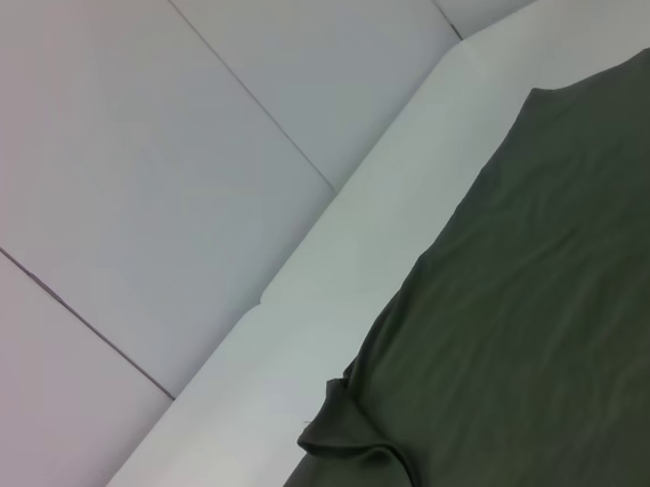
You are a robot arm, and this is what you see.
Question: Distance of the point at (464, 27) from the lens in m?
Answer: about 1.184 metres

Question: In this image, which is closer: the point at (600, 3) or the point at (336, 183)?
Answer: the point at (600, 3)

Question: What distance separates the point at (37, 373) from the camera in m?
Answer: about 0.816 metres

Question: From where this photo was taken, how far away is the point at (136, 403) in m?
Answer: about 0.874 metres

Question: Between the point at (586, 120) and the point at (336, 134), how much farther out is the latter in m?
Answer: about 0.426 metres

